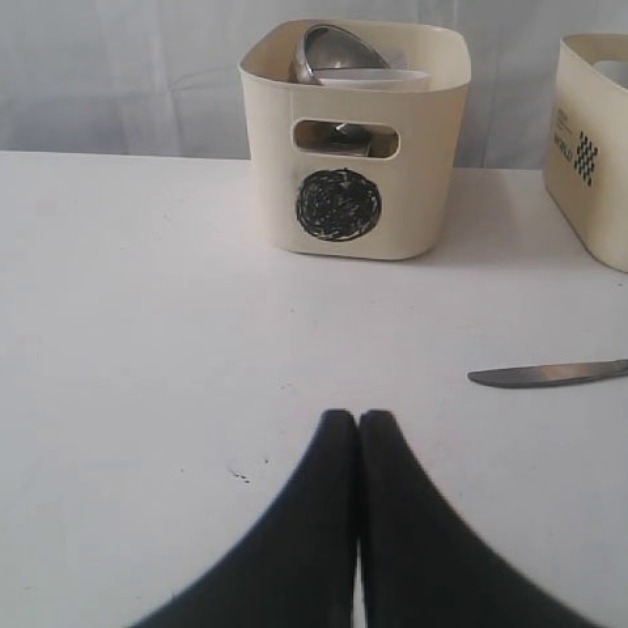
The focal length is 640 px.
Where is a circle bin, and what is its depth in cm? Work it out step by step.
Location: (372, 206)
Edges: (249, 132), (455, 145)
Apparent size = sqrt((455 - 249)^2 + (145 - 132)^2) = 206 px
Actual size: about 18.6 cm
Distance = focal length * actual size / apparent size = 640 * 18.6 / 206 = 57.8 cm
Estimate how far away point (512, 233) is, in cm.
65.9
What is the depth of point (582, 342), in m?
0.494
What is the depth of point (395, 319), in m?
0.516
